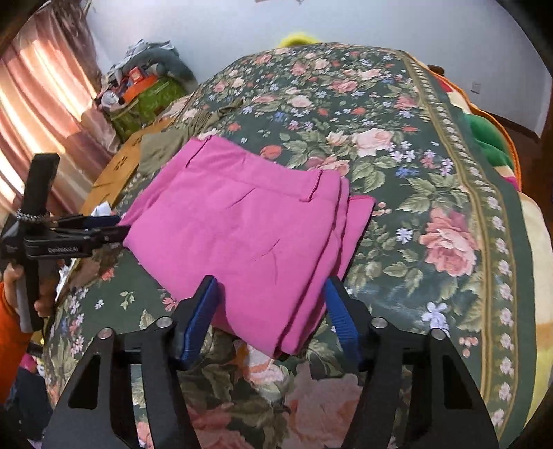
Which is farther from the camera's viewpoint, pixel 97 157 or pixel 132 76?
pixel 97 157

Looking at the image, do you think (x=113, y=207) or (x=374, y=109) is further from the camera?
(x=113, y=207)

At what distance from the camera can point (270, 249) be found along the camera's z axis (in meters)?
0.14

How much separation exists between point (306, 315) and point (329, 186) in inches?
4.38

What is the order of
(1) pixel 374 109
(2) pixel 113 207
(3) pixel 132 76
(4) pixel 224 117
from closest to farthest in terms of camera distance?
1. (1) pixel 374 109
2. (4) pixel 224 117
3. (2) pixel 113 207
4. (3) pixel 132 76

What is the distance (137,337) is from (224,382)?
2.24 inches

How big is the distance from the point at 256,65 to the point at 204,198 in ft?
2.02

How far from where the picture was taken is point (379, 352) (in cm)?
5.7

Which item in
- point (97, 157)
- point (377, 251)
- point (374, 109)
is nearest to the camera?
point (377, 251)

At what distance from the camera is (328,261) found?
134 mm

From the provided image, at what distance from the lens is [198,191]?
190 mm

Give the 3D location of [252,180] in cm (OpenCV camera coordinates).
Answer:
(-1.7, -4.6, 19.7)

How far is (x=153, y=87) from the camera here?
1142 millimetres

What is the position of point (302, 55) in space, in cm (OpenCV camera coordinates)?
(9.6, -52.7, 48.7)

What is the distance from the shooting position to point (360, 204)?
0.572ft

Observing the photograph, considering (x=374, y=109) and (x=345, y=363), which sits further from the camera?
(x=374, y=109)

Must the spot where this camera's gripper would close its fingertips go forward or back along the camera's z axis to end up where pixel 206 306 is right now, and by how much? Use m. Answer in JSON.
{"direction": "back", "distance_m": 0.036}

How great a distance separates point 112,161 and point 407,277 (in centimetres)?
104.8

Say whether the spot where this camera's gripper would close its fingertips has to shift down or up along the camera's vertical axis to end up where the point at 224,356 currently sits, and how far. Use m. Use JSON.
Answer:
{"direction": "down", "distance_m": 0.037}

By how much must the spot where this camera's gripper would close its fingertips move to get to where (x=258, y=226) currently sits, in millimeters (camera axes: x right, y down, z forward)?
(-10, -38, 30)

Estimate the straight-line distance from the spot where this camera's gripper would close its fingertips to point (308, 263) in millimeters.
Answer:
27

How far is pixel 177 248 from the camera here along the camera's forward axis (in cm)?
14.9

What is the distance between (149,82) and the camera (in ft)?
3.64

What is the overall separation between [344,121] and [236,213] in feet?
0.81

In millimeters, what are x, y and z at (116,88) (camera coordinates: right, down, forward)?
(-1318, -1201, 1161)

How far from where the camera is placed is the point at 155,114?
4.033ft

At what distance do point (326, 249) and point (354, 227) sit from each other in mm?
39
